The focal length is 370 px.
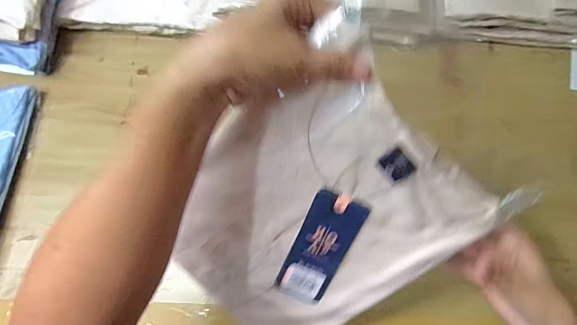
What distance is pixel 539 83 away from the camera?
0.456m

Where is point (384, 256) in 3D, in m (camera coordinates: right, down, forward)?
(0.085, 0.083, 0.310)

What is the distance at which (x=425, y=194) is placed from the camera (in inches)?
10.85

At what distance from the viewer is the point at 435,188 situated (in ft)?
0.890

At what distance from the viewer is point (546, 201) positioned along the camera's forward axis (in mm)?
403

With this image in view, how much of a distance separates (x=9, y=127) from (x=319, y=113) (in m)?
0.440

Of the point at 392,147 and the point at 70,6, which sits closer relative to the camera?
the point at 392,147

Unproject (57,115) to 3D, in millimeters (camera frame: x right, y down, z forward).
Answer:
(-301, -59, 536)

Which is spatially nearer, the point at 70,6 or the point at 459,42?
the point at 459,42

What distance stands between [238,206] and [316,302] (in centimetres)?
12.1

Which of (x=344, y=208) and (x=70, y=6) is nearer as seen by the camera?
(x=344, y=208)

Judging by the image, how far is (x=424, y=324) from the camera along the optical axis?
358 mm

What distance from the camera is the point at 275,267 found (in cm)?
33.7

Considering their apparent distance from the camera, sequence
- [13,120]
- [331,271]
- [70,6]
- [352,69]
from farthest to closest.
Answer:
[70,6]
[13,120]
[331,271]
[352,69]

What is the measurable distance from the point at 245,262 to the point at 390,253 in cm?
13.2

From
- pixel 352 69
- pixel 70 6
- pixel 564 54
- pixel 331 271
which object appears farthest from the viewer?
pixel 70 6

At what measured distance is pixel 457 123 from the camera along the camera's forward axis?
0.457 meters

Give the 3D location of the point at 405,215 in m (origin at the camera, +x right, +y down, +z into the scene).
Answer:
(0.097, 0.044, 0.290)

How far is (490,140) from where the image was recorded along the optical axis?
0.446 meters

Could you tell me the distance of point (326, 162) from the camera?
280 millimetres

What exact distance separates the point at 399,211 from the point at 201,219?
0.172 m

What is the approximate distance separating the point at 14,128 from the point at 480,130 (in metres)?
0.589

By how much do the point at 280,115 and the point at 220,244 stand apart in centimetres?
14.0
